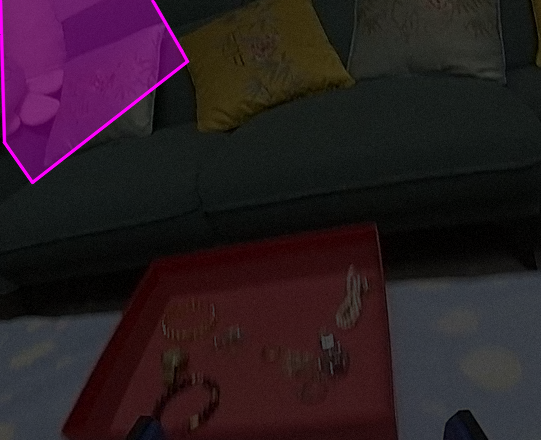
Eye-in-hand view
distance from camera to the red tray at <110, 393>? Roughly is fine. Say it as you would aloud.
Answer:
thirty-nine centimetres
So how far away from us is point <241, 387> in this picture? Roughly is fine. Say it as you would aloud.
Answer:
thirty-nine centimetres
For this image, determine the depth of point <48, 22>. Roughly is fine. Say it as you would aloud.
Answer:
one hundred seventy-two centimetres
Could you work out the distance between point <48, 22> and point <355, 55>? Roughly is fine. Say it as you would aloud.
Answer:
one hundred twenty-four centimetres
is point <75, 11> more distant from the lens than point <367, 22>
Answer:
yes
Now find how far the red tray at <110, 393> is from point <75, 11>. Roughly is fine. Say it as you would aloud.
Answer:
one hundred eighty-two centimetres
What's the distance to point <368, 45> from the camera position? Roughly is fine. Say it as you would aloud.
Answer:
one hundred twenty-six centimetres
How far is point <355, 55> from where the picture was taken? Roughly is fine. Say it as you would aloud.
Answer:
one hundred twenty-nine centimetres
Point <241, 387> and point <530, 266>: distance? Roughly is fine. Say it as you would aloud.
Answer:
ninety centimetres
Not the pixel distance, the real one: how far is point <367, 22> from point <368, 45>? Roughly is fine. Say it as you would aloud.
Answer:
seven centimetres
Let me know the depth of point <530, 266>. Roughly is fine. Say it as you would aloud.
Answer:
one hundred three centimetres
